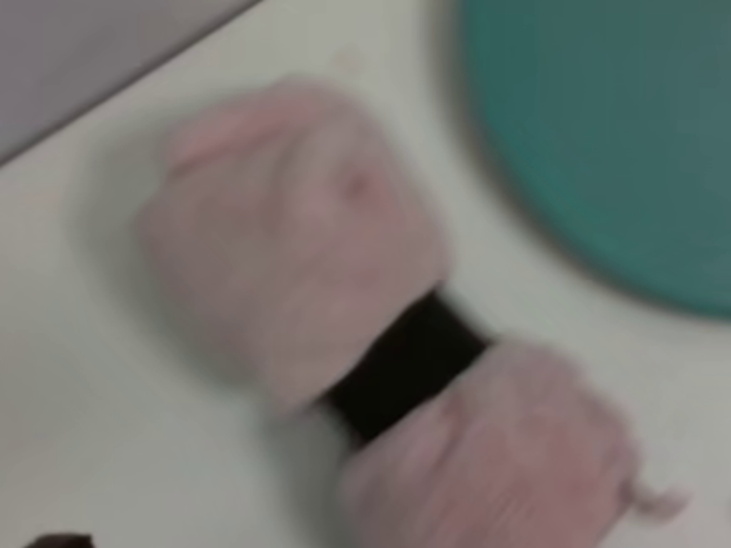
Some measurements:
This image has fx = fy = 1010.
Q1. Compute the depth of the towel seen at x=382, y=373 in camera coordinates.
A1. ~30.8 centimeters

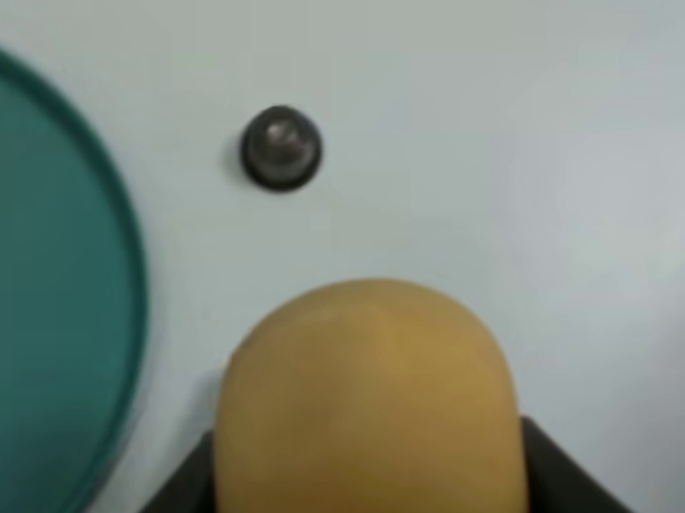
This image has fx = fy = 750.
Q2. Compute the depth of the capsule seen at x=281, y=148 in camera coordinates.
A2. ~31.3 centimeters

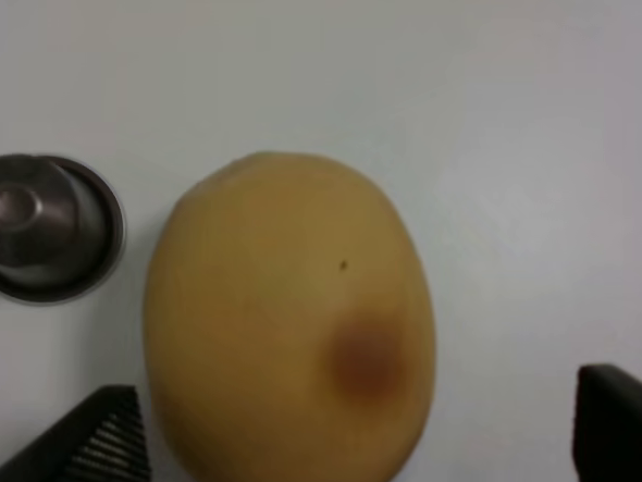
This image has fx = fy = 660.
Q3. Compute the depth of the small brown coffee capsule seen at x=46, y=245 in camera coordinates.
A3. ~15.1 centimeters

